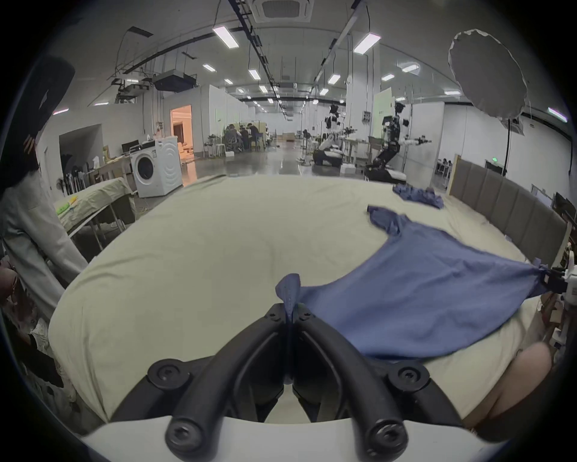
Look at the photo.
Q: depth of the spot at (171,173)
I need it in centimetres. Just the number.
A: 212.9
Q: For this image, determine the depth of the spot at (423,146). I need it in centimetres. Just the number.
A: 225.0
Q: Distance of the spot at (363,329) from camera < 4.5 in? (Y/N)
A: N
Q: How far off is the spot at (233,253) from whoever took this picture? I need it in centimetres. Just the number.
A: 35.9
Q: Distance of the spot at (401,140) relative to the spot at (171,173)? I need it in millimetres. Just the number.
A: 3590
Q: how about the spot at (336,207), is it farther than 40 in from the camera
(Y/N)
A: N
